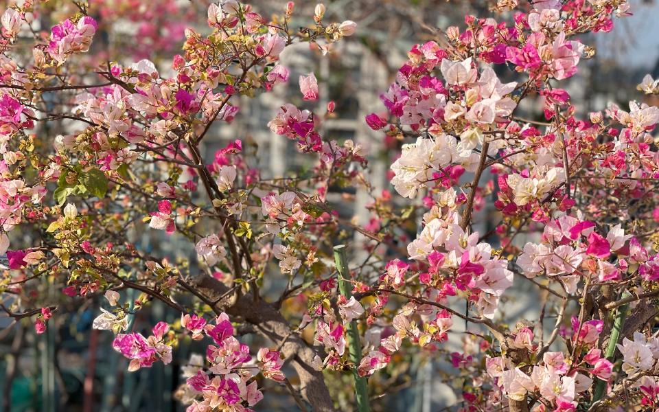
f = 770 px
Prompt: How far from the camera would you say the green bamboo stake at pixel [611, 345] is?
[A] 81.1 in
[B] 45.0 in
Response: [B] 45.0 in

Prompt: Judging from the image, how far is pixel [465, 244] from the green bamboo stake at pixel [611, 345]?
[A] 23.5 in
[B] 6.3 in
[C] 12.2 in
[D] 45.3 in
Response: [C] 12.2 in

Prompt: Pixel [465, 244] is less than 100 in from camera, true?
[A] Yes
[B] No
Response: [A] Yes

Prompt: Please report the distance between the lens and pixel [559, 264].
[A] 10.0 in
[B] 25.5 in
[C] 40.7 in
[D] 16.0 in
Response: [C] 40.7 in

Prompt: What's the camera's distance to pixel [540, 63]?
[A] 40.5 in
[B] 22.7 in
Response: [A] 40.5 in

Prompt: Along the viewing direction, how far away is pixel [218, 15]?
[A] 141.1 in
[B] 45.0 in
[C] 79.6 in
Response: [B] 45.0 in

